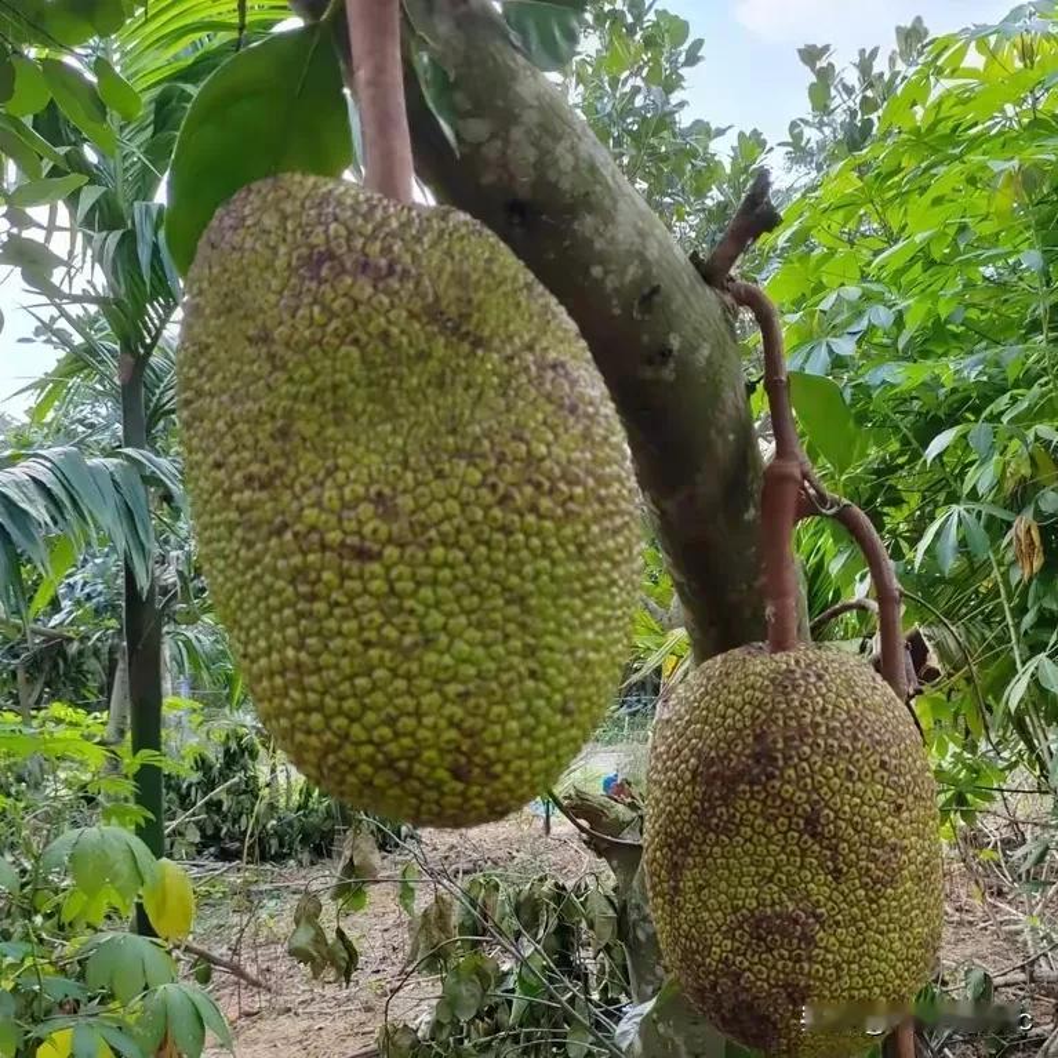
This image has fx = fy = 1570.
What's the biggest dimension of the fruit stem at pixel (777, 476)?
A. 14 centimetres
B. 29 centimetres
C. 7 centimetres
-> B
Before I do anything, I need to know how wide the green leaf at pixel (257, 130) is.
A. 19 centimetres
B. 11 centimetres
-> B
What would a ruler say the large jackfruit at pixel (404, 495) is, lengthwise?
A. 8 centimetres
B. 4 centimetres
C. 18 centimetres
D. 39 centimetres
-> D
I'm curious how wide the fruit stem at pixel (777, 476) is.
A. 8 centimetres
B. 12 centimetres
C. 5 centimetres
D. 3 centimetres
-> D
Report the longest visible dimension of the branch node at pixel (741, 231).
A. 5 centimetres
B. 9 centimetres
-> B
